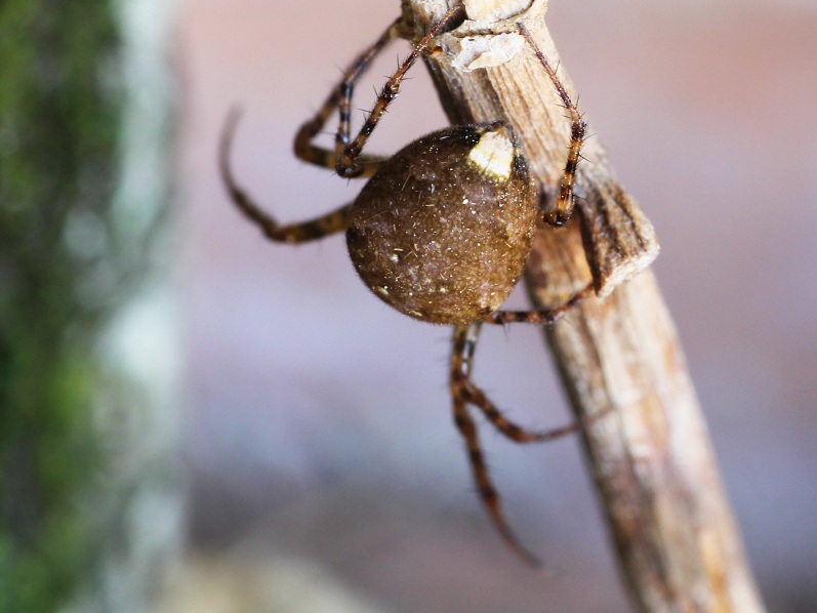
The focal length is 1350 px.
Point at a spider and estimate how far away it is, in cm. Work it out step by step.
Pixel: (437, 228)
Opposite edges: (363, 55), (539, 564)
Span in the image = √((539 - 363)² + (564 - 55)²) = 539 px
Actual span ≈ 1.8 cm
Depth = focal length × actual span / span in the image = 1350 × 1.8 / 539 = 4.5 cm
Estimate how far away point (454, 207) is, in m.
0.043
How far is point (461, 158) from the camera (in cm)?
4.3
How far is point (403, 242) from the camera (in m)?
0.044
